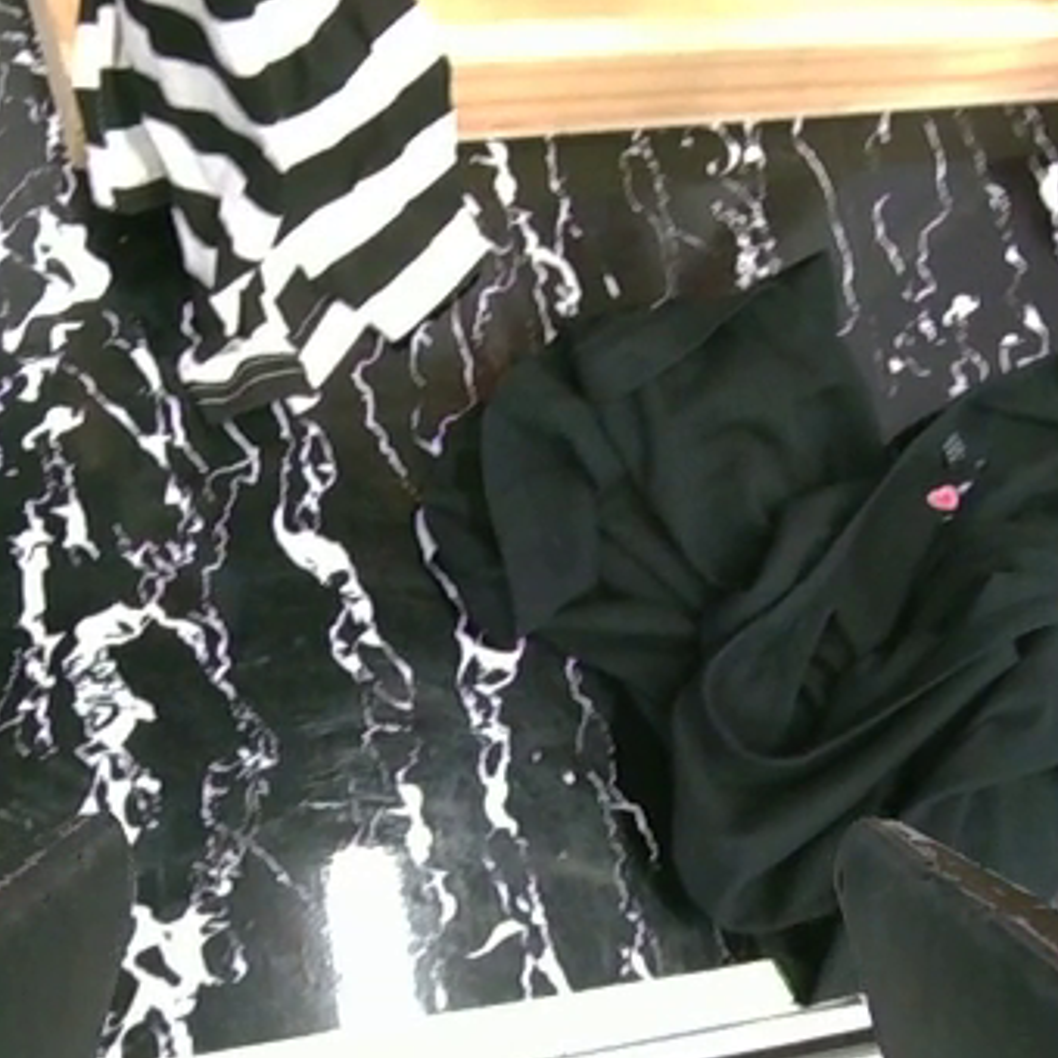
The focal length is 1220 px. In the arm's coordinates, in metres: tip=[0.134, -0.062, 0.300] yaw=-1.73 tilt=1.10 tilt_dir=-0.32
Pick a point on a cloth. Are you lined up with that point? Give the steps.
Cloth: at (315, 141)
Going straight down, the gripper lands at: (241, 918)
Offset right in the picture: about 0.006 m
Offset up in the picture: about 0.283 m
Picture right, in the arm's axes = (cos(yaw), sin(yaw)) = (cos(-1.73), sin(-1.73)) = (-0.159, -0.987)
Picture up, in the arm's axes = (-sin(yaw), cos(yaw)) = (0.987, -0.159)
Move = offset right * picture right + offset up * picture up = 0.006 * (-0.159, -0.987) + 0.283 * (0.987, -0.159) = (0.278, -0.051) m
Goal = tip + move = (0.134, -0.062) + (0.278, -0.051) = (0.412, -0.113) m
Length of the move = sqrt(0.278^2 + (-0.051)^2) = 0.283 m
Lined up (within 0.02 m)? 0.283 >= 0.02, so no
